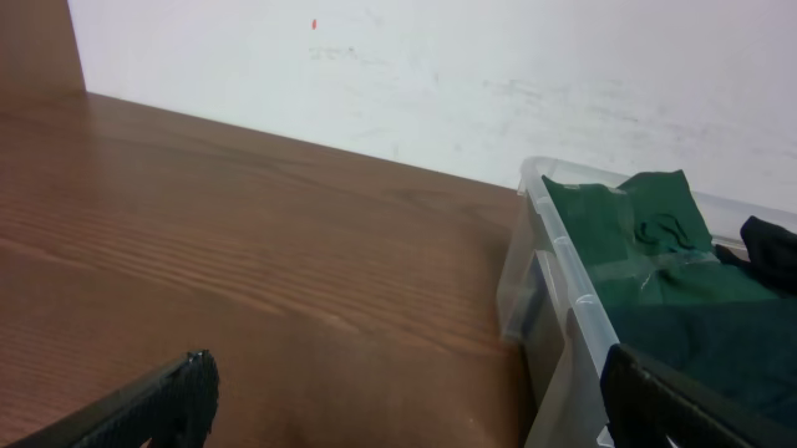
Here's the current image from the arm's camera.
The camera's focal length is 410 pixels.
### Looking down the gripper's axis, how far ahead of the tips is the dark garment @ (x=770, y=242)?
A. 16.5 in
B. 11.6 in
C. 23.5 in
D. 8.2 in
D

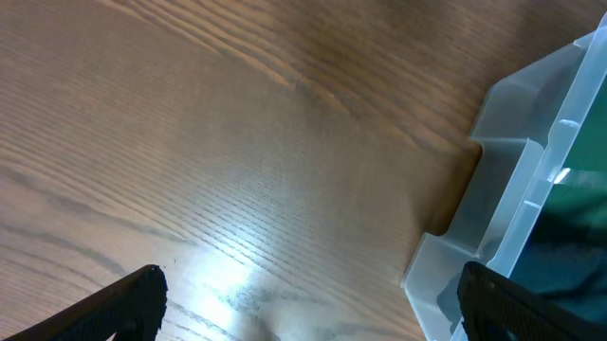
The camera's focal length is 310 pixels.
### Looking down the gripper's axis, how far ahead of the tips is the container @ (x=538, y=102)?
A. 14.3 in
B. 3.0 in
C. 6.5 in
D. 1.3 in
C

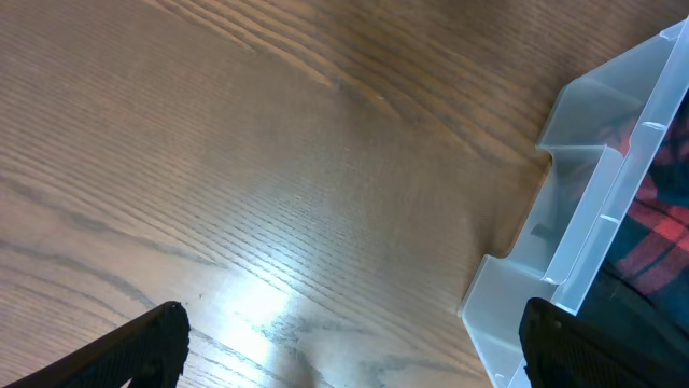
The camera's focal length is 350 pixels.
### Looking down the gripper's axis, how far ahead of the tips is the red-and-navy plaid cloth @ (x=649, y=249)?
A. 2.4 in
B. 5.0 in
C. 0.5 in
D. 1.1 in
B

